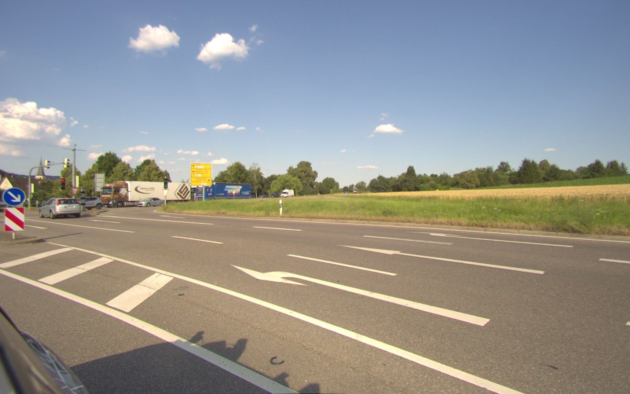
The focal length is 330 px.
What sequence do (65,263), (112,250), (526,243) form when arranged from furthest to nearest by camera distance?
1. (112,250)
2. (526,243)
3. (65,263)

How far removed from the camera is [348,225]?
15123 mm

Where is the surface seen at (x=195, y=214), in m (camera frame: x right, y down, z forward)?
(-9.08, 1.43, 25.83)

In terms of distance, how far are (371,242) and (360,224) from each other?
17.8 ft

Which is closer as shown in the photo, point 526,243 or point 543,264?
point 543,264

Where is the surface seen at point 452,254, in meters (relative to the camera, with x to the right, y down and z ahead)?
(3.28, 1.30, 7.53)

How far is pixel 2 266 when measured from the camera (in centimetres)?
720

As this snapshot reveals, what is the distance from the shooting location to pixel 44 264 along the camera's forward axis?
7352 mm

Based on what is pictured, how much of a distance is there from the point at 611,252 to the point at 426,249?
3.85 meters

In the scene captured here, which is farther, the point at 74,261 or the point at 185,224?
the point at 185,224

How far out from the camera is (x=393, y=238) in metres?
10.2

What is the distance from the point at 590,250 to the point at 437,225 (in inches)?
213

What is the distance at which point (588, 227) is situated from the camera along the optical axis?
9460 millimetres

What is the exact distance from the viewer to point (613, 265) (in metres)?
6.03

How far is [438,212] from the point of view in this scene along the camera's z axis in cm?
1551

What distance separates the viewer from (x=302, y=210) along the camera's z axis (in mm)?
22057

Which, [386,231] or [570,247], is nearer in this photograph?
[570,247]

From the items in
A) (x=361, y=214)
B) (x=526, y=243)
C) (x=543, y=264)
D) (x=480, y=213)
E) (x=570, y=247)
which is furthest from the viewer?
(x=361, y=214)

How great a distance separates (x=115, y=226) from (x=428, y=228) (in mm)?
15593

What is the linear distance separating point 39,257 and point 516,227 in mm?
13915

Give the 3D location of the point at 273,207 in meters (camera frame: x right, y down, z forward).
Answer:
(-2.78, 0.84, 24.58)

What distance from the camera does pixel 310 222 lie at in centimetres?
1751

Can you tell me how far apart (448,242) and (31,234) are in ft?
54.2
